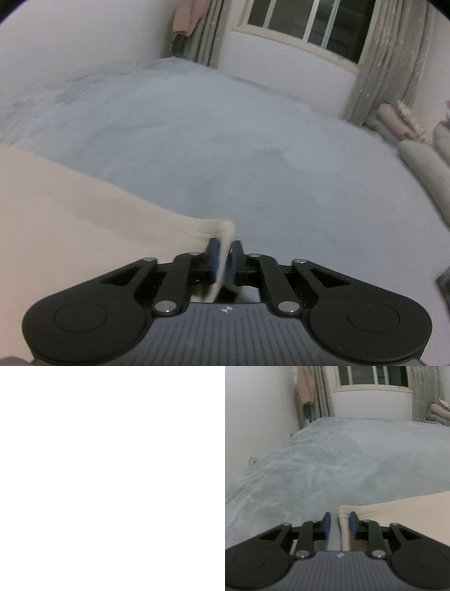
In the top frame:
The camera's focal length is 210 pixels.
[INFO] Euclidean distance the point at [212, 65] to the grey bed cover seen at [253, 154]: 78.9 inches
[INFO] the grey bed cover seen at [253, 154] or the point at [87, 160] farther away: the grey bed cover seen at [253, 154]
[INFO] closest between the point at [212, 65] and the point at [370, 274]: the point at [370, 274]
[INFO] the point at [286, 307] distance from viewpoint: 2.2 inches
